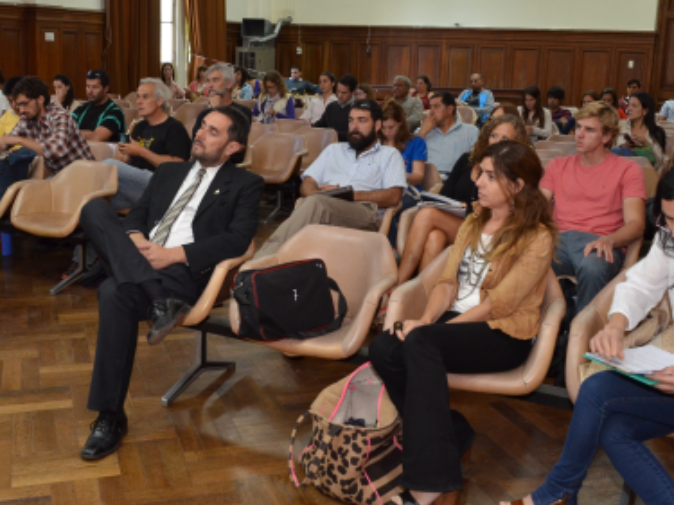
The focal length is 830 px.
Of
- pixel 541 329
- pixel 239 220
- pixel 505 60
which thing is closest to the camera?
pixel 541 329

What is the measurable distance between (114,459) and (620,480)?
1.71m

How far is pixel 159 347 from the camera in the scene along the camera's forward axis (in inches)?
153

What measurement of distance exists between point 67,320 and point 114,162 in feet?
3.51

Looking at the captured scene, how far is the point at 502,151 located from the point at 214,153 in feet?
3.89

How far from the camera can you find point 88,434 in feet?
9.78

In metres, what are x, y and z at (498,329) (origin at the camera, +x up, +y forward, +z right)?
(-0.25, 2.66, 0.51)

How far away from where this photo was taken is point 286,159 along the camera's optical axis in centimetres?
667

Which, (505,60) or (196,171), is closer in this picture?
(196,171)

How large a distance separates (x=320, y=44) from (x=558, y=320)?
14.4 metres

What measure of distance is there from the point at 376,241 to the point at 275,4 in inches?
557

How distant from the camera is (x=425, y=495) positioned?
2456 millimetres

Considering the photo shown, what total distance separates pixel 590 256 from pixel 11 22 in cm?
967

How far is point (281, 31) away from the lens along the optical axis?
16417 millimetres

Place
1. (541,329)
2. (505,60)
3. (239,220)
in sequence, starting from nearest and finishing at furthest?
(541,329)
(239,220)
(505,60)

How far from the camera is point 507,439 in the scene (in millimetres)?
3061

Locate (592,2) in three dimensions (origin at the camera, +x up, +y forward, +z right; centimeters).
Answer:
(462, 1547, 471)

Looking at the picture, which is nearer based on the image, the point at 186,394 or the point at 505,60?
the point at 186,394

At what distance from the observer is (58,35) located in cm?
1137

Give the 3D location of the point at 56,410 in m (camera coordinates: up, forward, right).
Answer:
(-0.61, 3.16, -1.09)

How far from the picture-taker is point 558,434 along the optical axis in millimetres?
3128

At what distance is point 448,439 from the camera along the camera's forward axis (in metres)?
2.40
